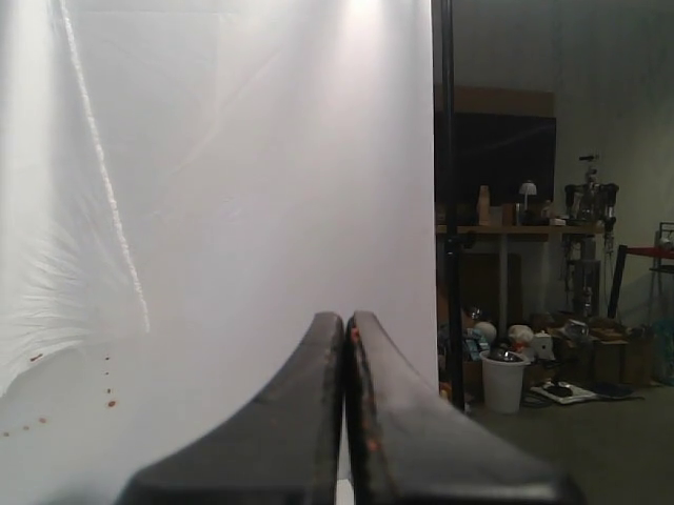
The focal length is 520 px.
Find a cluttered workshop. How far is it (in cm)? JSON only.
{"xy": [555, 174], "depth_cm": 355.6}
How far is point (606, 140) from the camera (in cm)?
359.8
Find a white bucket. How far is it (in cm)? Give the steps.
Position in the image: (501, 378)
Edge pixels: (498, 411), (504, 362)
Size in pixels = √((504 - 498)² + (411 - 362)²) = 49 px
Physical size ≈ 28.0 cm
Depth = focal length · physical size / size in pixels = 520 · 28.0 / 49 = 297.1 cm
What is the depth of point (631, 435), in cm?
260.1
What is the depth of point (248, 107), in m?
0.682
